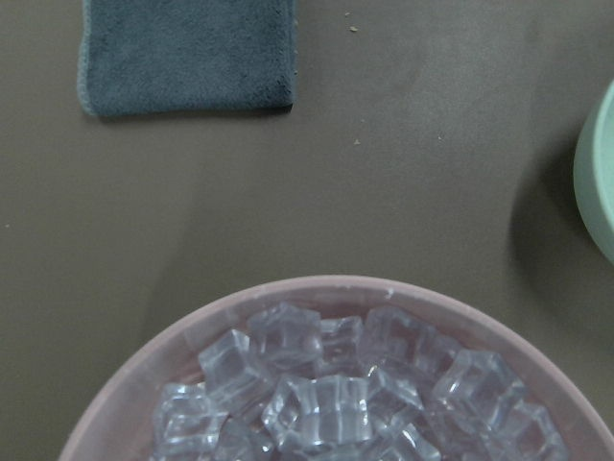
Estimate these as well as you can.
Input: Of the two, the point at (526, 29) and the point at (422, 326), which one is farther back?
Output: The point at (526, 29)
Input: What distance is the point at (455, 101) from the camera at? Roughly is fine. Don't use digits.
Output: Two hundred fifty-six millimetres
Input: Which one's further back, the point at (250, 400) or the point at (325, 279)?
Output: The point at (250, 400)
